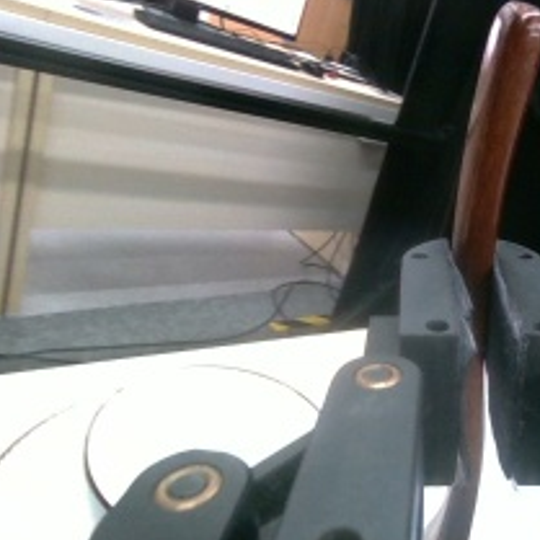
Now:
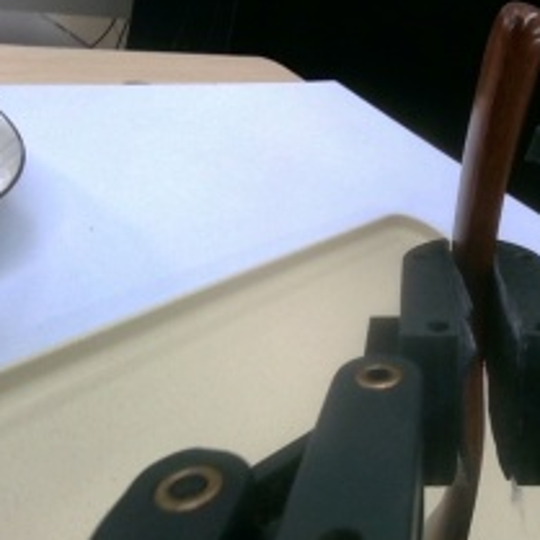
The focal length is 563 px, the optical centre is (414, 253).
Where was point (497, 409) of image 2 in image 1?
on the gripper
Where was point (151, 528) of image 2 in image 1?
on the gripper
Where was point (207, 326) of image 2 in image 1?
out of view
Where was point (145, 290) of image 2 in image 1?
out of view
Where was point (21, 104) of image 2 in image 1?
hidden
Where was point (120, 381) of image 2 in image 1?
out of view
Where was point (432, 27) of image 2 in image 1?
out of view
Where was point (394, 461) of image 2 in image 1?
on the gripper
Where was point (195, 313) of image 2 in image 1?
out of view
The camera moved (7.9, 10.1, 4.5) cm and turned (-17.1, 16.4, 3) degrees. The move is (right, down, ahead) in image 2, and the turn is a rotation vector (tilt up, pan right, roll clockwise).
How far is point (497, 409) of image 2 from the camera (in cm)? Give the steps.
Match in image 1: it moves with the camera, so can't triangulate
Estimated depth ≈ 8.8 cm
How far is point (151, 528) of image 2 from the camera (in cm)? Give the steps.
Match in image 1: it moves with the camera, so can't triangulate
Estimated depth ≈ 5.0 cm
